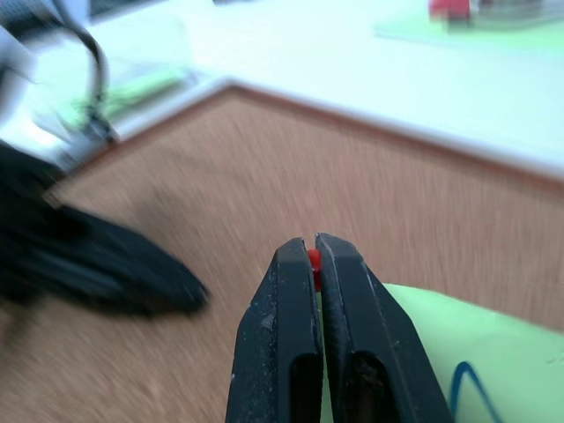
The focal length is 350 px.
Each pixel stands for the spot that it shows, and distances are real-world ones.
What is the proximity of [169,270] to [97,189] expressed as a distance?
0.111 m

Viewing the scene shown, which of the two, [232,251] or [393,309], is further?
[232,251]

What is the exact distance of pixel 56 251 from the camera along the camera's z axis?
13.0 centimetres

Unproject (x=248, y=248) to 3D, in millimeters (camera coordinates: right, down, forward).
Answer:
(-13, 17, 166)

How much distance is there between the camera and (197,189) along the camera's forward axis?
0.206m

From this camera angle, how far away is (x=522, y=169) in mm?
183

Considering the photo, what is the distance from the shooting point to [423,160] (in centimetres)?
20.1

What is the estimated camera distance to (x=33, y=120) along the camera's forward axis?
31.8 centimetres

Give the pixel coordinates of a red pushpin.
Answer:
(315,257)

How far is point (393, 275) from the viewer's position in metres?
0.146

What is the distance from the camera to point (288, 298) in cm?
6.9

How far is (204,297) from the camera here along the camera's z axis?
0.472ft

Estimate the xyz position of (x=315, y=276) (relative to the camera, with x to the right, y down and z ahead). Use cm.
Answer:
(1.0, 1.6, 8.6)

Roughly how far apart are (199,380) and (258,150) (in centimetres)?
14.8

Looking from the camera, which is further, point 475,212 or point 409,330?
point 475,212

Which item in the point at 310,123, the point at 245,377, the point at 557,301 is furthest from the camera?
the point at 310,123

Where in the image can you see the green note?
[445,338]

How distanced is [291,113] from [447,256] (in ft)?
0.527

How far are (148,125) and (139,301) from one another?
0.181 metres
